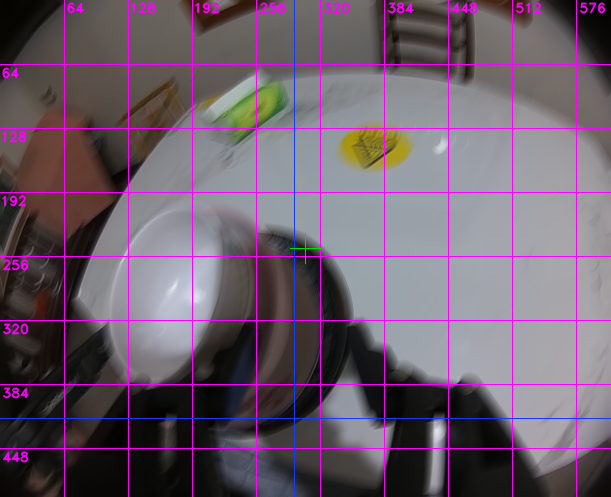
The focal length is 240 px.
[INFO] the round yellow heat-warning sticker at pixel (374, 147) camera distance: 11.0 inches
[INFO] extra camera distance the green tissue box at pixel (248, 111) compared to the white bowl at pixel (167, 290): 7.0 inches
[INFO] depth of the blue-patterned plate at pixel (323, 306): 7.5 inches
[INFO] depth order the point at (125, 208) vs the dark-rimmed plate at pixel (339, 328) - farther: the point at (125, 208)
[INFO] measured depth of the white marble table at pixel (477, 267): 7.1 inches
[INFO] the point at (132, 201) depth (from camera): 16.6 inches
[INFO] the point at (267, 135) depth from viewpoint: 14.0 inches
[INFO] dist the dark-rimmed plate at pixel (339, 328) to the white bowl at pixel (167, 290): 5.4 inches
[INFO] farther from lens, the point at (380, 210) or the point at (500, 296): the point at (380, 210)
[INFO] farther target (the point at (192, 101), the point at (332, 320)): the point at (192, 101)
